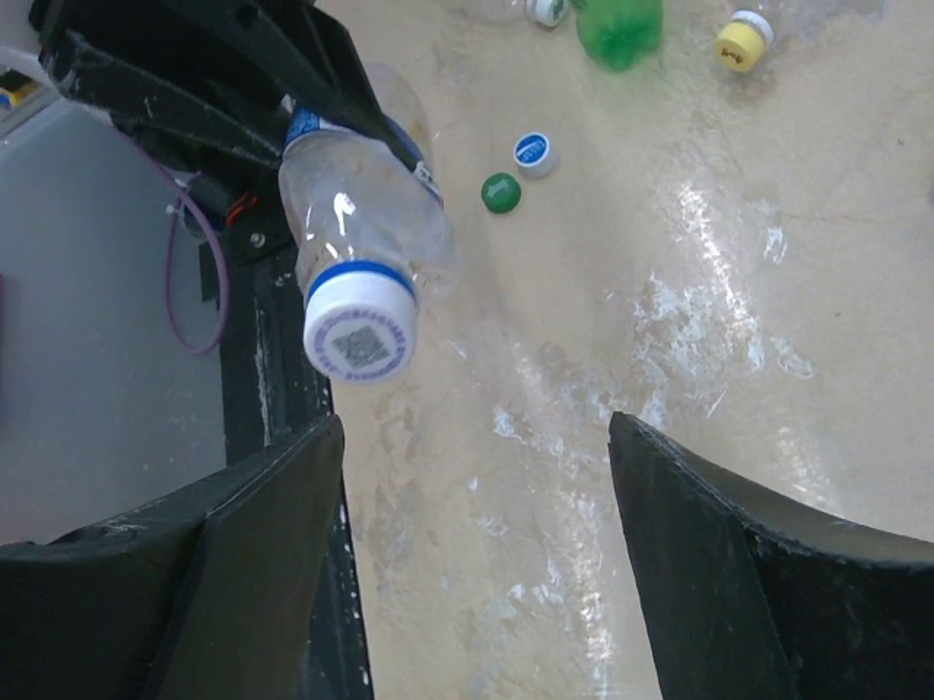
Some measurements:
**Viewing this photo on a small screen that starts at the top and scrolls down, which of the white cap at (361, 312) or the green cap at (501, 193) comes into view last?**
The white cap

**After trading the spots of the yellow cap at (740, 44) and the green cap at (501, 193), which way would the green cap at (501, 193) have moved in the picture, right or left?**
Right

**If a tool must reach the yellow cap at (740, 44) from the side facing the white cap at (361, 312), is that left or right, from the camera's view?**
Left

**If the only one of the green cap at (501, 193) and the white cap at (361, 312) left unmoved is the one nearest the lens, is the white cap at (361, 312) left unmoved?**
Yes

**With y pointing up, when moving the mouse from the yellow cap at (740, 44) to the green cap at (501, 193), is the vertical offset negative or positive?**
Negative

